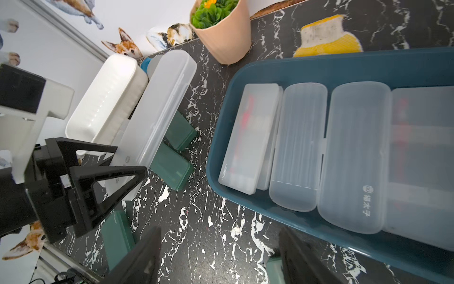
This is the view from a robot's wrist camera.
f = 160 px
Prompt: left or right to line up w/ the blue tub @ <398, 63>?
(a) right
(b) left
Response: (a) right

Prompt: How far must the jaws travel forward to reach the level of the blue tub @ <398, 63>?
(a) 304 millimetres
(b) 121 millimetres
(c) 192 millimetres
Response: (c) 192 millimetres

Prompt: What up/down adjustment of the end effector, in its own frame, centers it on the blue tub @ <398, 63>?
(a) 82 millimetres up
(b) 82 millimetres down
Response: (a) 82 millimetres up

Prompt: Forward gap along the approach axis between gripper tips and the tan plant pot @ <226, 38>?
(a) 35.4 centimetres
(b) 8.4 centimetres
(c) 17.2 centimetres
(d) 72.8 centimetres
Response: (a) 35.4 centimetres

